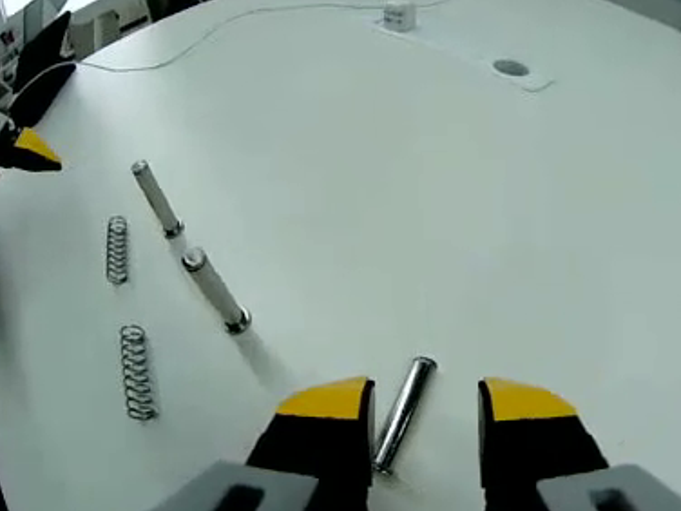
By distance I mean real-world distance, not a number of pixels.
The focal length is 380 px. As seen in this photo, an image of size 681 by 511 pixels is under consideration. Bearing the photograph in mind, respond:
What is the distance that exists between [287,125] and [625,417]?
0.317 m

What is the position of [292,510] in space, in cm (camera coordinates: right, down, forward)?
(-1.2, 4.7, 5.9)

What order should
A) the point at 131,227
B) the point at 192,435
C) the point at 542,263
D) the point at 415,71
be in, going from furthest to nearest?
1. the point at 415,71
2. the point at 131,227
3. the point at 542,263
4. the point at 192,435

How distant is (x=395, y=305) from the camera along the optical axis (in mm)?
198

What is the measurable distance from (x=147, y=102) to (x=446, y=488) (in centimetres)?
45.7

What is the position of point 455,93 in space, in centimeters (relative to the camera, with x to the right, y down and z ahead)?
(10.3, -14.9, 31.8)

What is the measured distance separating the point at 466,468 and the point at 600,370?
84 millimetres

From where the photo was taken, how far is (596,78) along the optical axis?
12.78 inches

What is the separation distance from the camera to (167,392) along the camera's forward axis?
182 mm

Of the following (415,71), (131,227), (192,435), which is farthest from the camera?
(415,71)

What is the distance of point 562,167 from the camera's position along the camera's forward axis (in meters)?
0.243

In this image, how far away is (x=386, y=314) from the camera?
0.196 m

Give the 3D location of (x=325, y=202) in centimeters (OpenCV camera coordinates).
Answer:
(-1.0, -3.5, 25.0)

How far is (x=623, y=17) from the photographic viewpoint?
488 mm

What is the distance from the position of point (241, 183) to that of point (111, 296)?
0.411 feet

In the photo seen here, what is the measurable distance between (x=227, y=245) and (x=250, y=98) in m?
0.185

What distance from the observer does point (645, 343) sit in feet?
0.508

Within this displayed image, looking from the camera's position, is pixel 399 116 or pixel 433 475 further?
pixel 399 116

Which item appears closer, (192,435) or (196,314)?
(192,435)

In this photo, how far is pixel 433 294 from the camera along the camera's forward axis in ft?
0.650

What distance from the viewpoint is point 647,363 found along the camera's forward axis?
0.148 meters

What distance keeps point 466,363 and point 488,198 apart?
0.377ft

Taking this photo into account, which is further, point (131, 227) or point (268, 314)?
point (131, 227)
